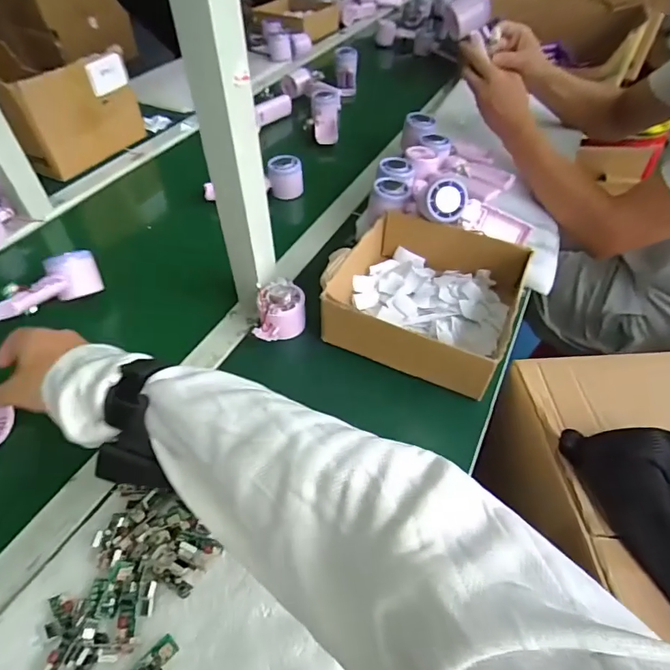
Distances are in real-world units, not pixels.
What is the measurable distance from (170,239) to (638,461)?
3.162 feet

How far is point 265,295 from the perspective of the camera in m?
0.527

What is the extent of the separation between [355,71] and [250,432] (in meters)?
1.057

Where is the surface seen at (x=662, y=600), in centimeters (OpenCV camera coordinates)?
(27.2, 22.0, 37.1)

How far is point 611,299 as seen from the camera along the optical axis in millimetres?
793

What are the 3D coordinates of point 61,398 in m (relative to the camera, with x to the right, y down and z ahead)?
(-0.197, 0.046, 0.323)

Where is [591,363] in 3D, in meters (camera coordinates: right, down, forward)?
(0.288, 0.033, 0.502)

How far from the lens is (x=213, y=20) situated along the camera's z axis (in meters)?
0.347

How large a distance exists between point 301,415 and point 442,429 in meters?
0.288

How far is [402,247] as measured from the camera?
2.052ft

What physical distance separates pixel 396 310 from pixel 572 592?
1.252 ft

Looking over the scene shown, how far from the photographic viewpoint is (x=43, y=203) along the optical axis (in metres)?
0.719

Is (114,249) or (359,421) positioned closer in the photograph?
(359,421)

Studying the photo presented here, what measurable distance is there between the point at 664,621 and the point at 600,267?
0.615 meters

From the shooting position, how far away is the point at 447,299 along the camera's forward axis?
1.857 feet

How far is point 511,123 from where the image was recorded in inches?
27.72

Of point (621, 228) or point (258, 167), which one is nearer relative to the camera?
point (258, 167)

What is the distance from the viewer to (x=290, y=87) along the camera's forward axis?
3.366 feet

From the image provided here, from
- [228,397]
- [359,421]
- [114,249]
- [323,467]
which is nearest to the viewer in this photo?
[323,467]

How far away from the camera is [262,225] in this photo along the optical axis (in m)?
0.513

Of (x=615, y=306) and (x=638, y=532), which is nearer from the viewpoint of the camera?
(x=638, y=532)

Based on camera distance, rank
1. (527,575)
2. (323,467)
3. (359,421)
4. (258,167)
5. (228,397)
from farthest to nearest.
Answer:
(359,421) > (258,167) > (228,397) > (323,467) > (527,575)

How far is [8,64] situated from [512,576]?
1.285 metres
